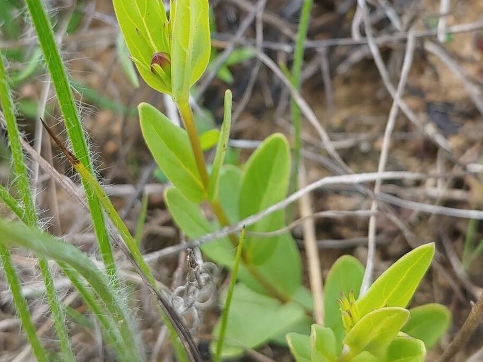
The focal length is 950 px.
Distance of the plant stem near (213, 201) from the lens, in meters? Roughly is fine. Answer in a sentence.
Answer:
The plant stem near (213, 201) is at a depth of 0.16 meters.
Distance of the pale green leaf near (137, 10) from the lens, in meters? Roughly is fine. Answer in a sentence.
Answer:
The pale green leaf near (137, 10) is at a depth of 0.14 meters.
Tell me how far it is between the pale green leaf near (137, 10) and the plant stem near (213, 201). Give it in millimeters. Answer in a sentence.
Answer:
The Euclidean distance from the pale green leaf near (137, 10) to the plant stem near (213, 201) measures 39 millimeters.
